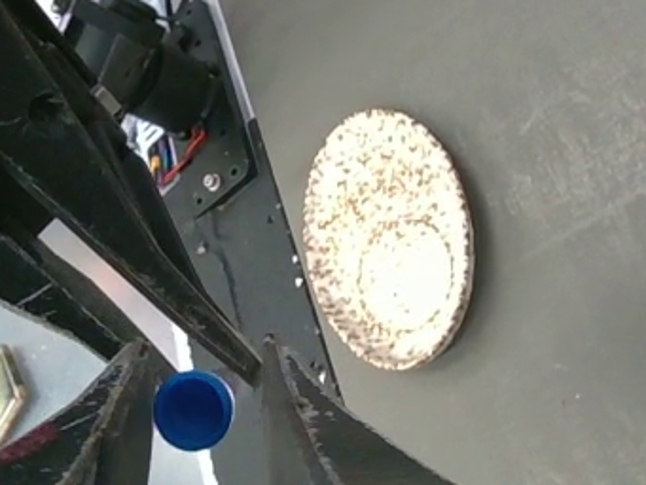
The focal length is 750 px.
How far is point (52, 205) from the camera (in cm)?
15.8
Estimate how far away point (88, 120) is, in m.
0.186
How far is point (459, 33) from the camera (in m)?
0.447
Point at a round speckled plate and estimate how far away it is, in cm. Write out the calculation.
Pixel: (389, 252)
Edges: (388, 110), (388, 368)
Size in pixels = 368 - 110 = 258 px
True size ≈ 15.9 cm
Depth = focal length · true size / size in pixels = 750 · 15.9 / 258 = 46.2 cm
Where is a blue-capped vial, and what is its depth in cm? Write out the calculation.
Pixel: (196, 404)
Edges: (154, 410), (233, 410)
Size in pixels = 233 - 154 = 79 px
True size ≈ 1.3 cm
Depth = focal length · true size / size in pixels = 750 · 1.3 / 79 = 12.3 cm
